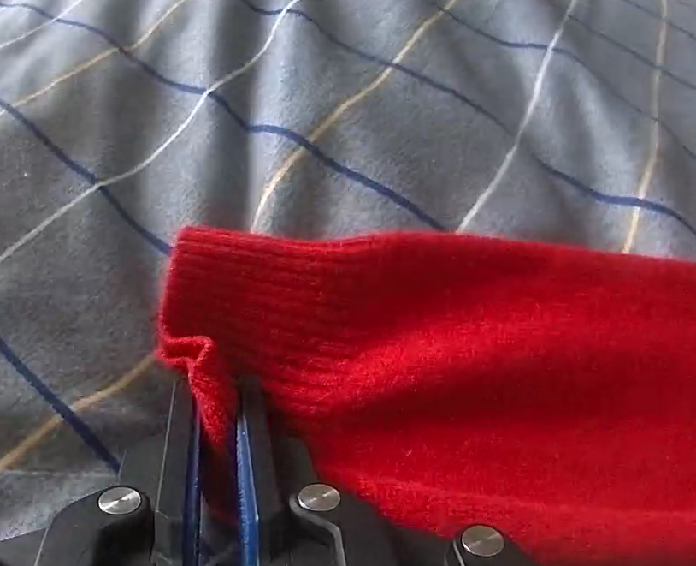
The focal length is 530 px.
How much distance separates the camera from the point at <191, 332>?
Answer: The camera is 111 mm from the point at <191, 332>.
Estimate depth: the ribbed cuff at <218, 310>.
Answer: 113 mm from the camera.
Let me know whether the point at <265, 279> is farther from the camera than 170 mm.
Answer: No.
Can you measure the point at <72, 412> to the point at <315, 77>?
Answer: approx 123 mm
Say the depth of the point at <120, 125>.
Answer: 147 mm.
